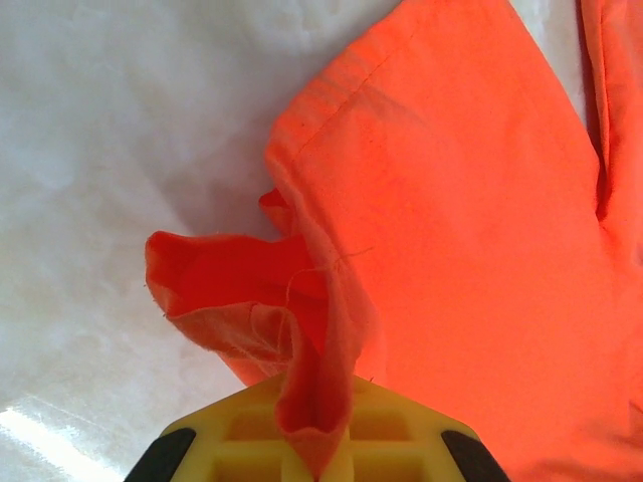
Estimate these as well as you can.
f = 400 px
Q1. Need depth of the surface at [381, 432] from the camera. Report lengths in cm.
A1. 7.2 cm

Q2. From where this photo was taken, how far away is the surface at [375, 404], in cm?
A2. 7.3 cm

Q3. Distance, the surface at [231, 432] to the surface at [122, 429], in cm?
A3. 11.4 cm

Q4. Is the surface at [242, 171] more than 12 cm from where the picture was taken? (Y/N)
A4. Y

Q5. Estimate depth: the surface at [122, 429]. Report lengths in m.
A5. 0.153 m

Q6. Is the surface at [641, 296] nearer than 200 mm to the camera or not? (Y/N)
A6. N

